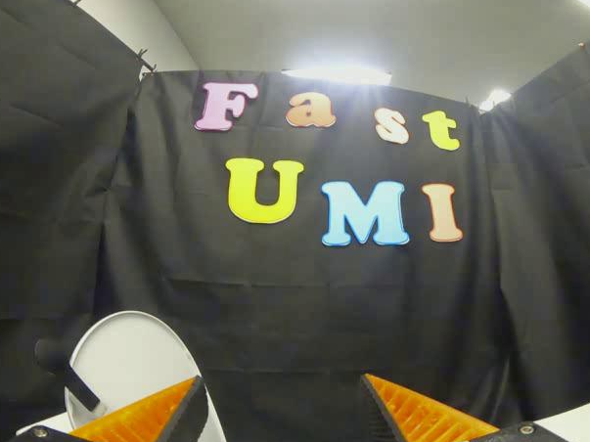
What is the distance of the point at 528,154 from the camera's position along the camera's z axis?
3.774 ft

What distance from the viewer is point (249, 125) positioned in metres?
1.361

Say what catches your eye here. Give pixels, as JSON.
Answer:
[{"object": "toilet lid", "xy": [125, 360]}]

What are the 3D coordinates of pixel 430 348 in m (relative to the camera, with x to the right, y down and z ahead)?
(0.562, 0.593, 1.142)

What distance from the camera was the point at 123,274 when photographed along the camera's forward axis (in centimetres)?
101.6

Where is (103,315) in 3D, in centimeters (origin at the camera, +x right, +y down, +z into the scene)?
(-69.3, 37.4, 95.9)

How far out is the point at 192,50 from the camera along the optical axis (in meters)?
3.006

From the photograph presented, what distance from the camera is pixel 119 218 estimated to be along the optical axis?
1.073 meters

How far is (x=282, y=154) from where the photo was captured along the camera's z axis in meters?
1.331

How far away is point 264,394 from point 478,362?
92.3cm

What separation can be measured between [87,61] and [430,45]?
284.7cm

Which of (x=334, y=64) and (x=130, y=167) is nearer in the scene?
(x=130, y=167)

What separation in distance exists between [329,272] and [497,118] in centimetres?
129.3

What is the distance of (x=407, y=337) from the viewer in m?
1.142

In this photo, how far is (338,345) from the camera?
3.614 ft

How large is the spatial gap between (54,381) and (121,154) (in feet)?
3.329

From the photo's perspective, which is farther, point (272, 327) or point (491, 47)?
point (491, 47)

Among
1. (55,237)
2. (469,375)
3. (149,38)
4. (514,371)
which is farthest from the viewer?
(149,38)
